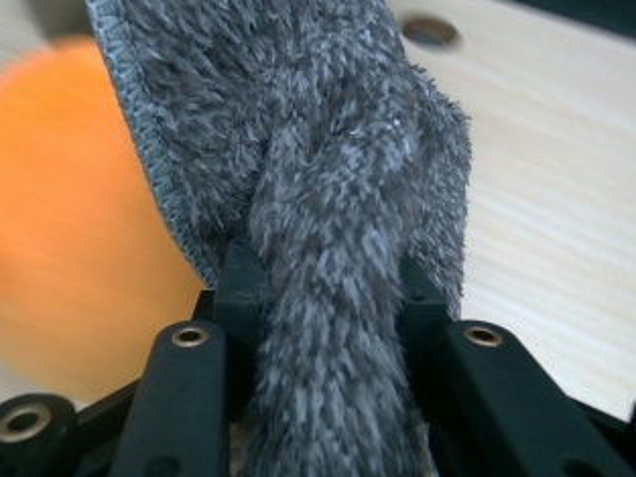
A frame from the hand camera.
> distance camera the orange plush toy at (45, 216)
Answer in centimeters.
It's about 11.3 cm away.
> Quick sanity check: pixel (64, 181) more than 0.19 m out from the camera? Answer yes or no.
no
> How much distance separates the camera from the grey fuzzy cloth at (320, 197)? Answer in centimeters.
It's about 8.6 cm away.
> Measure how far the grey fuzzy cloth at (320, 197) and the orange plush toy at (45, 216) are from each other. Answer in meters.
About 0.080 m apart.
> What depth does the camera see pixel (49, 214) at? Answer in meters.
I'd estimate 0.110 m.
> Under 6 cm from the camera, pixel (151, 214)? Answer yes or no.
no
